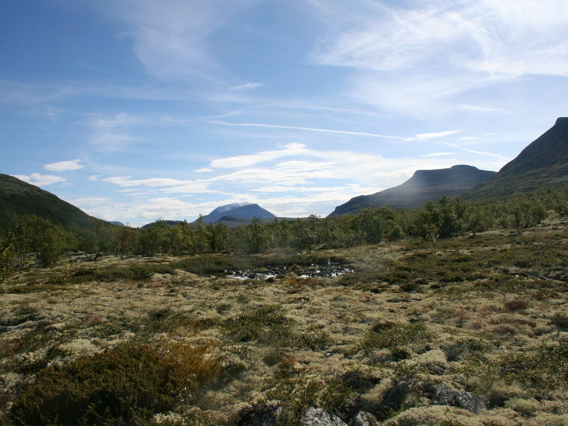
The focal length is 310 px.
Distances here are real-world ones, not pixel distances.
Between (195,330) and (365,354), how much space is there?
7891mm

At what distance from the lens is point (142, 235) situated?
213 ft

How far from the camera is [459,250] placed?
41073mm

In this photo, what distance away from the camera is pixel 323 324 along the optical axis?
14.9 m

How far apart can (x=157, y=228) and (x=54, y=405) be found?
210 ft

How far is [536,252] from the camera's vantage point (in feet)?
101

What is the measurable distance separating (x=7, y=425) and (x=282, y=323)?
10.1 meters

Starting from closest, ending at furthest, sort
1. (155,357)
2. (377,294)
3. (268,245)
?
1. (155,357)
2. (377,294)
3. (268,245)

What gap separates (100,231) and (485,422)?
73762 mm

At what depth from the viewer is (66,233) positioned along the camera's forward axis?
70611mm

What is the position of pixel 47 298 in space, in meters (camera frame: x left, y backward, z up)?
(15.85, -21.06, -5.80)

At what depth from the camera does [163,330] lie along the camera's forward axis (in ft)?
47.5

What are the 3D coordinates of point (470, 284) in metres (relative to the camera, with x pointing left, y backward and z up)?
(-13.53, -21.93, -5.22)

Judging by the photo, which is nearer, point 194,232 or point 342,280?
point 342,280

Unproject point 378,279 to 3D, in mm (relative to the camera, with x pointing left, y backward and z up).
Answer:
(-8362, -26815, -5909)

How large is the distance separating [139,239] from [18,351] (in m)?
57.0

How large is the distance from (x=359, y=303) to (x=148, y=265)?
29.2 m

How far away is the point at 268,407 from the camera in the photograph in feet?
26.7

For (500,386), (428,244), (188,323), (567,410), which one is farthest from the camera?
(428,244)

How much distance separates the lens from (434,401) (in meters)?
7.72

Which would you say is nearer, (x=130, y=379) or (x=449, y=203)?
(x=130, y=379)

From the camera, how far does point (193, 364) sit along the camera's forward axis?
9.76 m

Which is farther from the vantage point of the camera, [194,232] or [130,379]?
[194,232]
